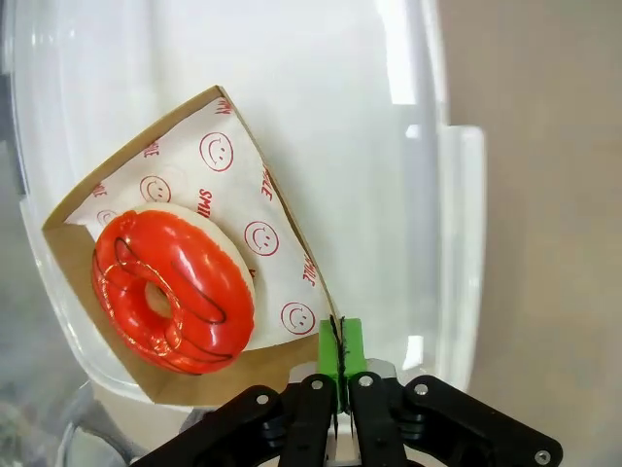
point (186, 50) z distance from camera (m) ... 0.166
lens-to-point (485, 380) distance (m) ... 0.205
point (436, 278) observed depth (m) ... 0.175
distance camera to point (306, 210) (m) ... 0.181
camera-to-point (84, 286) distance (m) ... 0.167
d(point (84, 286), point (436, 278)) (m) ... 0.192
